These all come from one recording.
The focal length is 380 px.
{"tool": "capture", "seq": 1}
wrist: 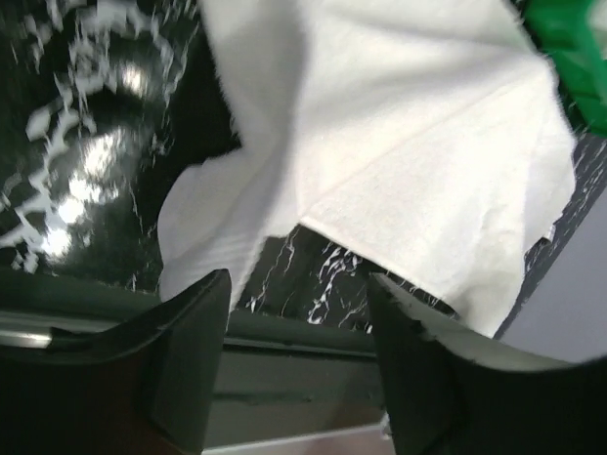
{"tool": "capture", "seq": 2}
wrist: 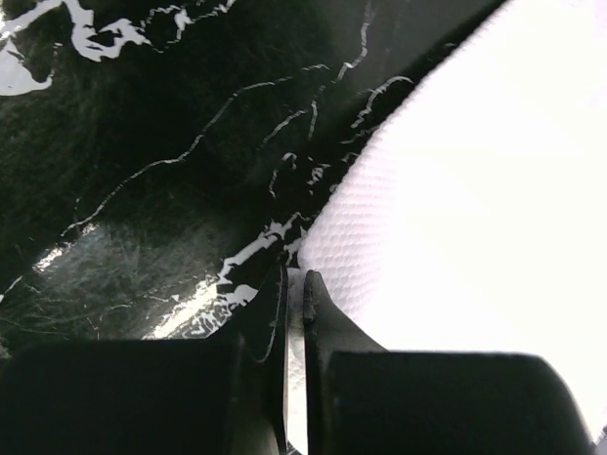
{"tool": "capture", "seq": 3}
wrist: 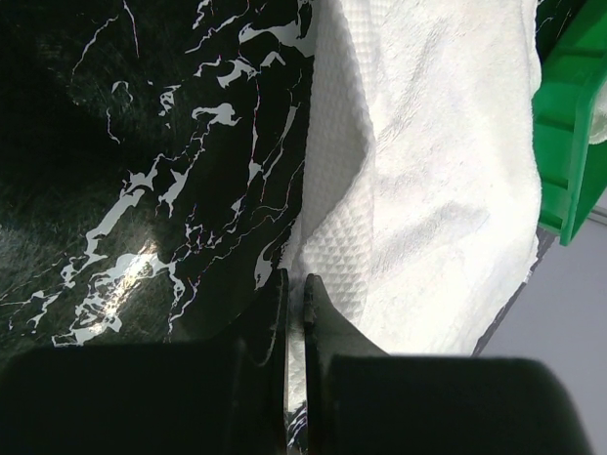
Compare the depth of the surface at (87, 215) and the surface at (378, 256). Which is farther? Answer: the surface at (378, 256)
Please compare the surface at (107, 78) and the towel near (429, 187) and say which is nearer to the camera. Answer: the surface at (107, 78)
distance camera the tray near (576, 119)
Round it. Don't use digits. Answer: thirty-six centimetres
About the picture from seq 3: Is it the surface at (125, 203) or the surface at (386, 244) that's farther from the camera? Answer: the surface at (386, 244)
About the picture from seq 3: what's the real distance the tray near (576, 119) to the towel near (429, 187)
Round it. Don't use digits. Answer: seventeen centimetres
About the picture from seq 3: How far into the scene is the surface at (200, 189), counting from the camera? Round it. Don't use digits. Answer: eighteen centimetres
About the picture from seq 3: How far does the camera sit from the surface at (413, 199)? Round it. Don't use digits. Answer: thirty-one centimetres
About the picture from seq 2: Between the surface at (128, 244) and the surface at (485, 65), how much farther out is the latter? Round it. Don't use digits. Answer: four centimetres
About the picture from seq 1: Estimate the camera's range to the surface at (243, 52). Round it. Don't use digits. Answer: twenty-three centimetres
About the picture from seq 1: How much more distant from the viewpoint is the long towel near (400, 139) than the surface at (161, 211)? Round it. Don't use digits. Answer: seven centimetres
